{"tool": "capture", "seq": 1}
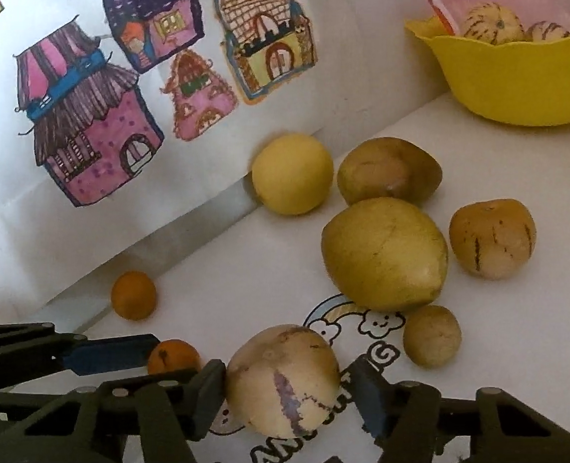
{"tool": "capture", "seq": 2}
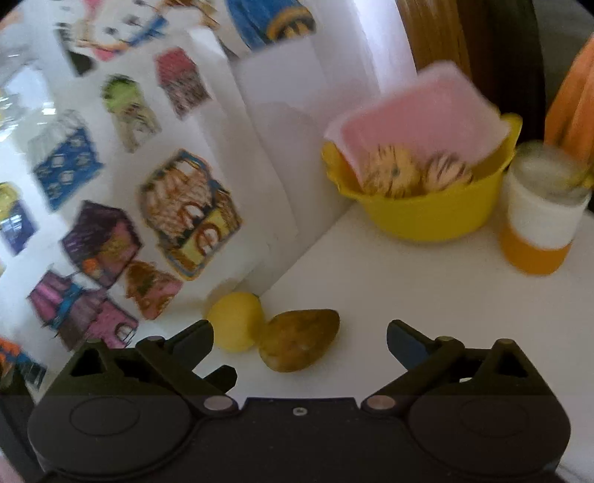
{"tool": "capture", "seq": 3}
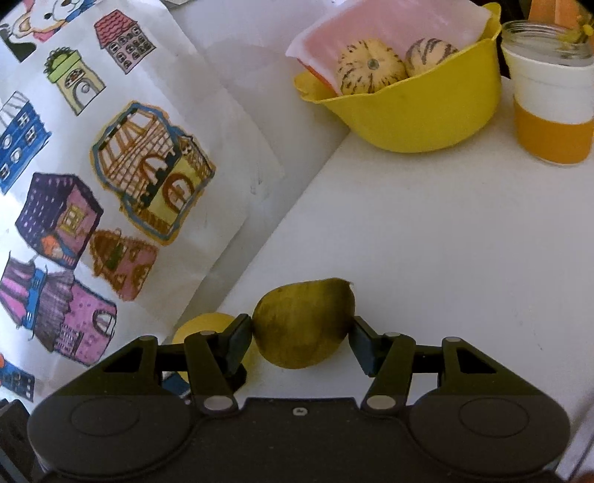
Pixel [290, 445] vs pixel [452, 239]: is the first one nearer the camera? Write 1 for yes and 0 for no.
1
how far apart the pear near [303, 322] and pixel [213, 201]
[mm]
About 151mm
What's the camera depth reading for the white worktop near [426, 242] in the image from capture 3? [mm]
About 181mm
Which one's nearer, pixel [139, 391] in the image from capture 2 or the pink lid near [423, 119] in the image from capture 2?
Pixel [139, 391] in the image from capture 2
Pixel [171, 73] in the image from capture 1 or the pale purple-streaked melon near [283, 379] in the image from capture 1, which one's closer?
The pale purple-streaked melon near [283, 379] in the image from capture 1
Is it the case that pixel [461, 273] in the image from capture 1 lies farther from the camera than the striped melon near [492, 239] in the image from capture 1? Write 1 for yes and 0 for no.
1
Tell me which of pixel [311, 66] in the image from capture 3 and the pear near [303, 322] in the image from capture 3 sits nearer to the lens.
The pear near [303, 322] in the image from capture 3
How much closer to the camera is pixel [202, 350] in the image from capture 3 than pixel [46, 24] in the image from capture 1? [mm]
75mm
